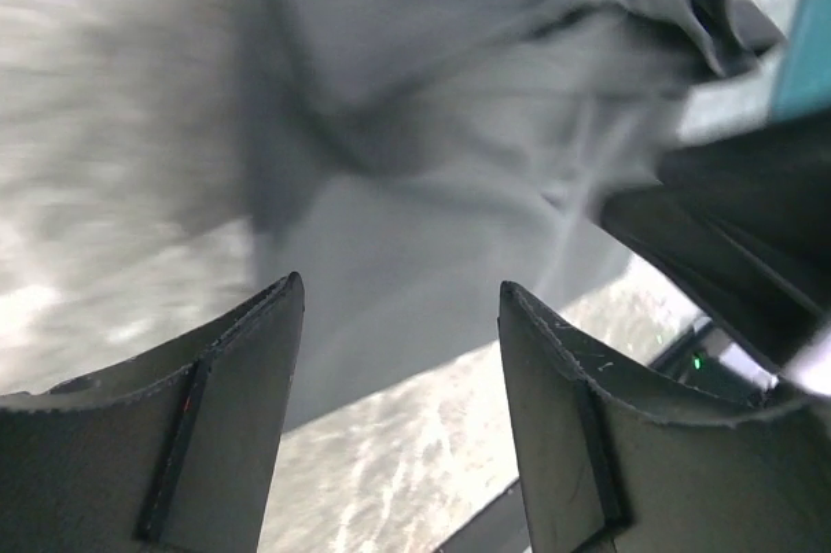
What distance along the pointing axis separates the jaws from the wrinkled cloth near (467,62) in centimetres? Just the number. 8.9
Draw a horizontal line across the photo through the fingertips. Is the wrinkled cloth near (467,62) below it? no
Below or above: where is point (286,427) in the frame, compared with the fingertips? below
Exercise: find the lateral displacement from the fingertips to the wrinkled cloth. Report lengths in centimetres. 2.2 right
